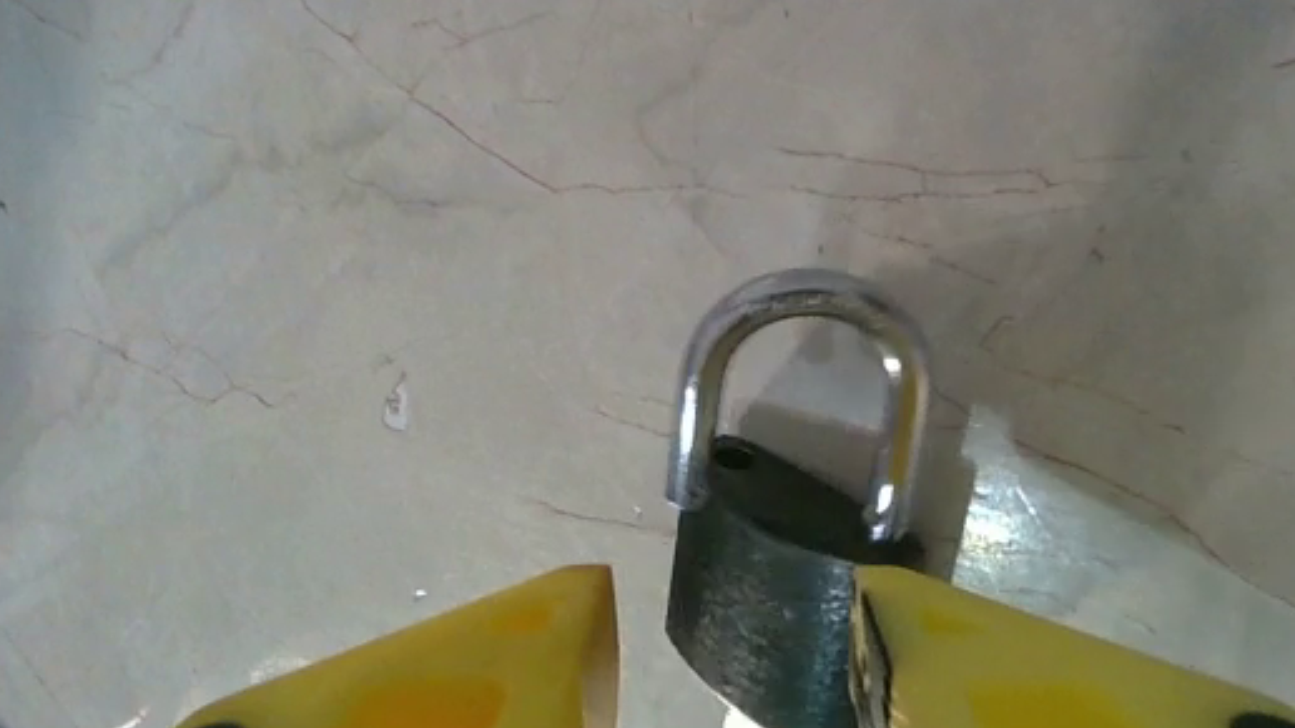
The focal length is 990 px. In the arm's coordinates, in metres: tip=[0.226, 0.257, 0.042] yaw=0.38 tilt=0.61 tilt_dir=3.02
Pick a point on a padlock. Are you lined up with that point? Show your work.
Padlock: pixel (766, 633)
Where the gripper would land if lowered straight down: (801, 555)
Error right in the image ~ -0.004 m
Error up in the image ~ -0.010 m
Image right, in the arm's axes = (cos(yaw), sin(yaw)) = (cos(0.38), sin(0.38)) = (0.929, 0.371)
Image up, in the arm's axes = (-sin(yaw), cos(yaw)) = (-0.371, 0.929)
Move = error right * image right + error up * image up = -0.004 * (0.929, 0.371) + (-0.010) * (-0.371, 0.929) = (0.000, -0.011) m
New position = tip + move = (0.226, 0.257) + (0.000, -0.011) = (0.226, 0.246) m
Length of the move = sqrt(0.000**2 + (-0.011)**2) = 0.011 m
Lined up (within 0.02 m)? 0.011 < 0.02, so yes
